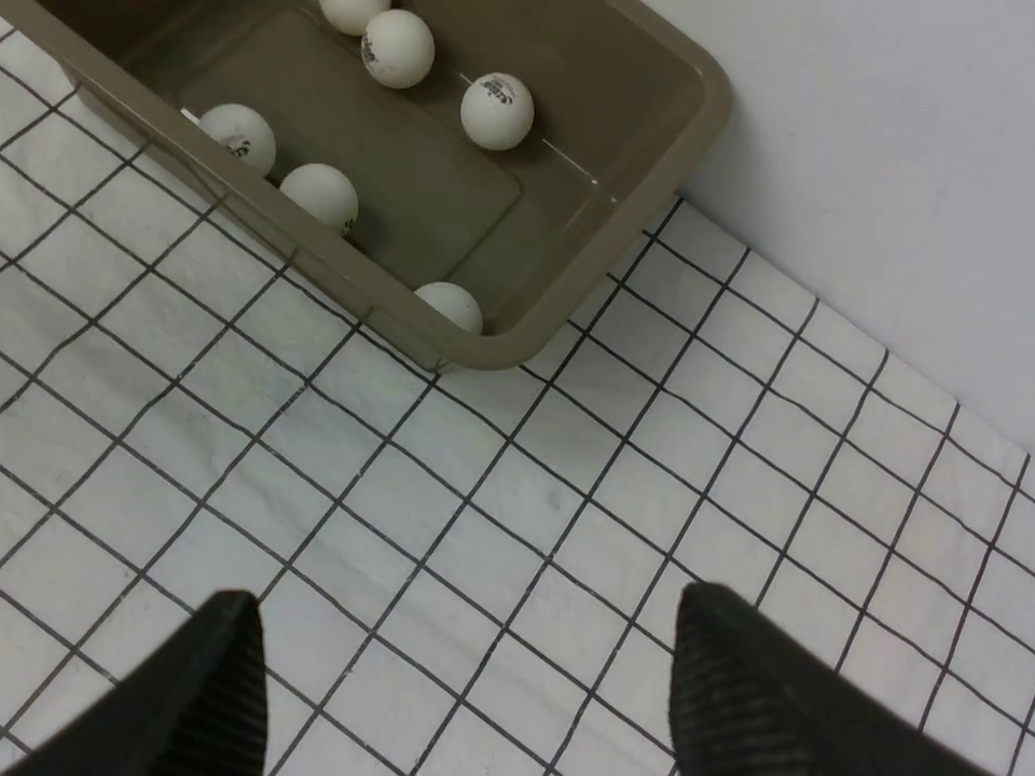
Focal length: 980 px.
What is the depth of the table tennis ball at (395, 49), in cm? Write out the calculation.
True size: about 4.1 cm
Opposite edges: (361, 49), (435, 49)
Apparent size = 435 - 361 = 74 px
Distance = focal length * true size / apparent size = 980 * 4.1 / 74 = 54.3 cm
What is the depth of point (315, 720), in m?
0.422
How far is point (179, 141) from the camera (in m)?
0.408
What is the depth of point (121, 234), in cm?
49.0
